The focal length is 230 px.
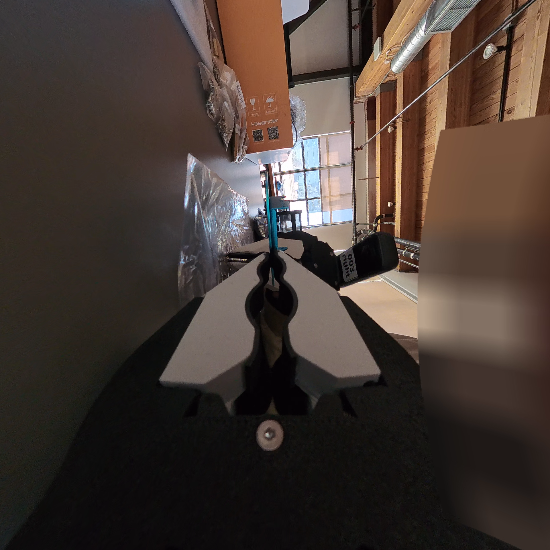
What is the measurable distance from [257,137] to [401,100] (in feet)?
17.54

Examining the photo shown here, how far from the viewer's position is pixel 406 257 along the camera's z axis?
4415 millimetres

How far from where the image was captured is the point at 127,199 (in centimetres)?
9.2

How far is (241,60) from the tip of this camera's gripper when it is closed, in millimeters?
343

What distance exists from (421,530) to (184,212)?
154 mm

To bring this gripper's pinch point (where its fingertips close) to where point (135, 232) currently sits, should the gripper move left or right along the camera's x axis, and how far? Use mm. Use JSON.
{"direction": "left", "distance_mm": 57}

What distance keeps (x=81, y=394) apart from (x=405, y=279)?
508.5 centimetres

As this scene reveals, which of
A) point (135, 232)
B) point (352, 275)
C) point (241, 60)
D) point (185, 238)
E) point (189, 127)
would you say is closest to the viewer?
point (135, 232)

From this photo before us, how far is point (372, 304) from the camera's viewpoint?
12.465 ft

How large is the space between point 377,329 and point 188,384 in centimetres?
6.3

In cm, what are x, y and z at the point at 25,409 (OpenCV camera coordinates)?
(-5.5, 3.0, 5.1)

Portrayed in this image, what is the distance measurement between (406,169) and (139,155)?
5410mm

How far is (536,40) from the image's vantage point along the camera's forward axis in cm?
201.7

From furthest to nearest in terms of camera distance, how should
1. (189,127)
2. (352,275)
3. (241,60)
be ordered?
(241,60) > (352,275) > (189,127)

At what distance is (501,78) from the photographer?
265.5 cm

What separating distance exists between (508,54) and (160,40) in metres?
4.17

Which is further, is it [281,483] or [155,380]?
[155,380]

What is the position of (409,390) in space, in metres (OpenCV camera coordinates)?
(0.036, 0.031, 0.062)

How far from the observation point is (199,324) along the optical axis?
8.2cm

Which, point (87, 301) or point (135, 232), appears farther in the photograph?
point (135, 232)

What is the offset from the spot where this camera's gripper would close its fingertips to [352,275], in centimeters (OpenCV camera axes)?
(9.9, 1.5, 14.0)

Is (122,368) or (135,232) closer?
(122,368)

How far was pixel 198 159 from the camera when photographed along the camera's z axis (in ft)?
0.59

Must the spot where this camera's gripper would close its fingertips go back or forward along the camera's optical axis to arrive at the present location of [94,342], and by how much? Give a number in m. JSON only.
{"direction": "back", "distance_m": 0.083}

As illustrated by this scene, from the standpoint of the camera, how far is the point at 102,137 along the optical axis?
3.19 inches

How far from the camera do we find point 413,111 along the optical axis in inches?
164.72

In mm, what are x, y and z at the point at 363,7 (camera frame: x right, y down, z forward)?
(1874, -5628, 4862)
